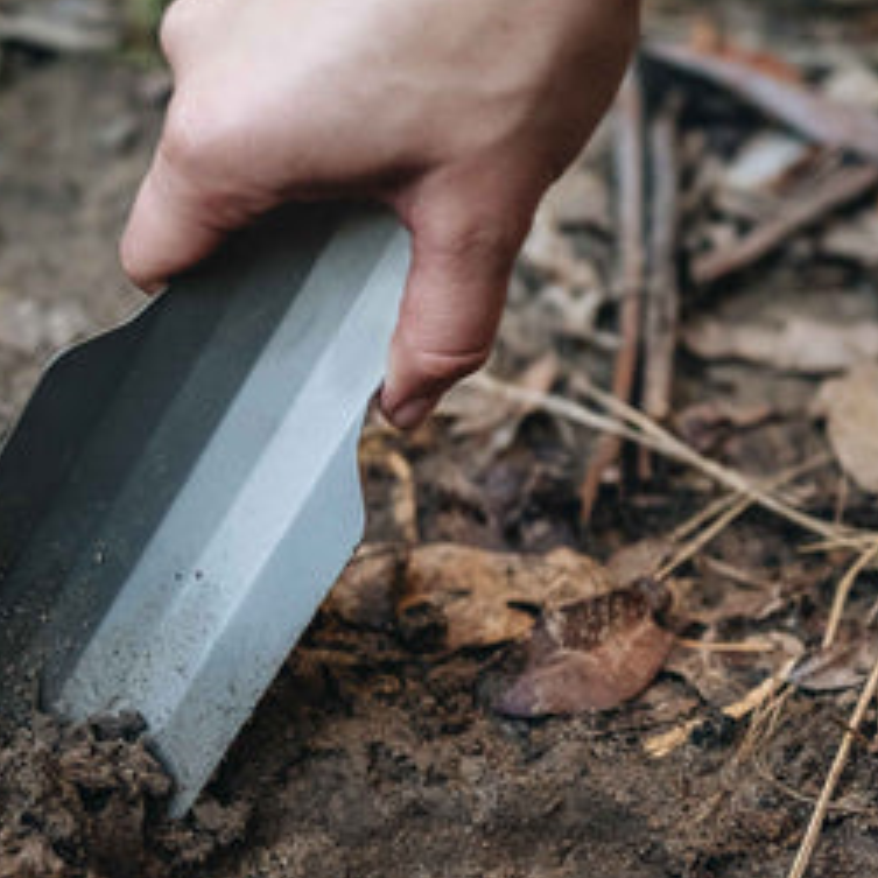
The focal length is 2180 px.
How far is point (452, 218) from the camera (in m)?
0.373
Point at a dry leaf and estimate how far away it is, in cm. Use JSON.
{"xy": [865, 127], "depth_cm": 59.2}
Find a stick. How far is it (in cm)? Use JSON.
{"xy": [865, 704], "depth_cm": 42.4}
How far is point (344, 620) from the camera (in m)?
0.444
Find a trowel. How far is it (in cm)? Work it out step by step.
Pixel: (169, 501)
Opposite edges: (8, 718), (386, 215)
Span in the image = √((386 - 8)² + (718 - 215)²) = 629 px
Actual span ≈ 11.8 cm
Distance = focal length · actual span / span in the image = 2180 · 11.8 / 629 = 40.9 cm
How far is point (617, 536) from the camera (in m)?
0.478
